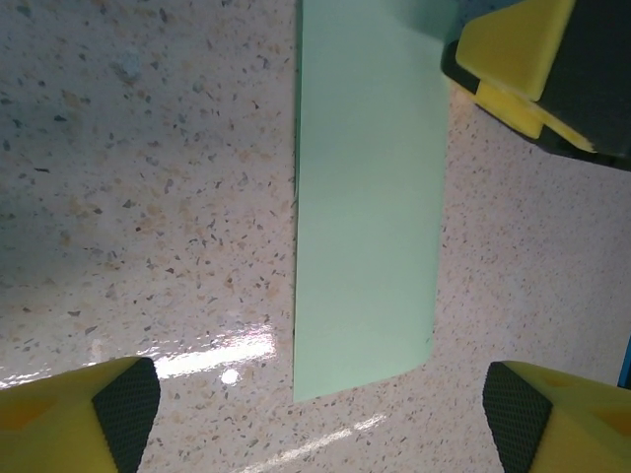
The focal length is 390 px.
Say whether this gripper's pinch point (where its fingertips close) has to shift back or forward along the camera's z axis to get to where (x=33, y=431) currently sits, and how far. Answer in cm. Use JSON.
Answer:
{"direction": "back", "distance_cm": 3.5}

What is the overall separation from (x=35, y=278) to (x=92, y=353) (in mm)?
30

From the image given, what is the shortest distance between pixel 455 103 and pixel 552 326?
25.8 cm

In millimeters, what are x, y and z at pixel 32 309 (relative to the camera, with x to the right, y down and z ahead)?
(-83, 22, 111)

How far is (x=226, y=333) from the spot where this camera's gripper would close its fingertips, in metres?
0.07

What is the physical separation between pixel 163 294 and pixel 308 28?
11.3cm

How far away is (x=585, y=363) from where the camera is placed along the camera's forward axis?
17.07 inches

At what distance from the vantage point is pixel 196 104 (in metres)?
0.13

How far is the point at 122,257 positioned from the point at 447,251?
0.577ft

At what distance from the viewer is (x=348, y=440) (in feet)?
0.69

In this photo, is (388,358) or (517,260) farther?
(517,260)

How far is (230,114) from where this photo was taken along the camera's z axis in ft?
0.44

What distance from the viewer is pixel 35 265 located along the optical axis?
0.11 meters

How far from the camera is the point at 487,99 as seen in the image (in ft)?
0.63

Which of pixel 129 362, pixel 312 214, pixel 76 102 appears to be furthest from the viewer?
pixel 312 214

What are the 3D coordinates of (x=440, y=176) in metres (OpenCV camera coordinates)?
(0.069, -0.032, 0.211)

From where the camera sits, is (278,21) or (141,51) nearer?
(141,51)

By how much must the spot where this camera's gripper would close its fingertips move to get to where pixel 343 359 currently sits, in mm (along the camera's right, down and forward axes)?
(13, 28, 101)

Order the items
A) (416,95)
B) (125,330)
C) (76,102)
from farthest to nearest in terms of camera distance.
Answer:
(416,95), (125,330), (76,102)

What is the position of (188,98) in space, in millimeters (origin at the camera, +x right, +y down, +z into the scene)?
(-42, -45, 126)

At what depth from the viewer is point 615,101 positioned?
12.3cm

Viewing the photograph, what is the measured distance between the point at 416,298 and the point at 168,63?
6.70 inches

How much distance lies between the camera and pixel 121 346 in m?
0.13

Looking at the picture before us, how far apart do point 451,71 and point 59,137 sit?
0.17 metres

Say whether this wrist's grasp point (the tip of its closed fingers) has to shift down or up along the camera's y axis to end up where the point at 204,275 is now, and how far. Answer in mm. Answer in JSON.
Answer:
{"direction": "up", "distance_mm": 20}

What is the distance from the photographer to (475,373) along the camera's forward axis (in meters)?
0.28

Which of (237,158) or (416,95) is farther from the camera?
(416,95)
